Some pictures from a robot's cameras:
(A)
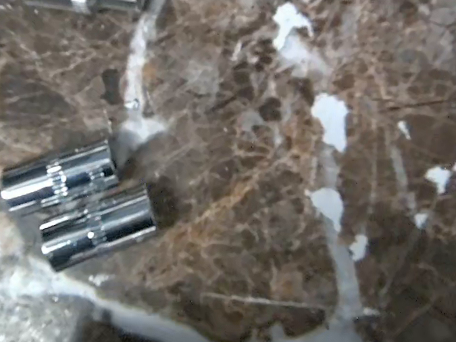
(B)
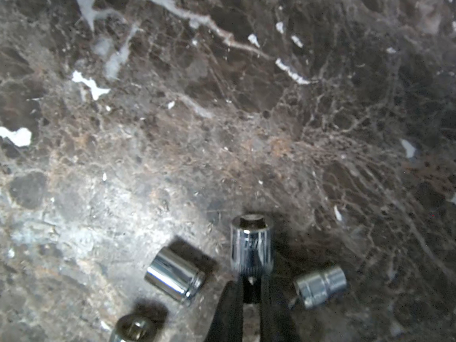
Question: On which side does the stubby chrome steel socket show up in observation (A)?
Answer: left

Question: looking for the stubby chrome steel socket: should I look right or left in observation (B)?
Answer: right

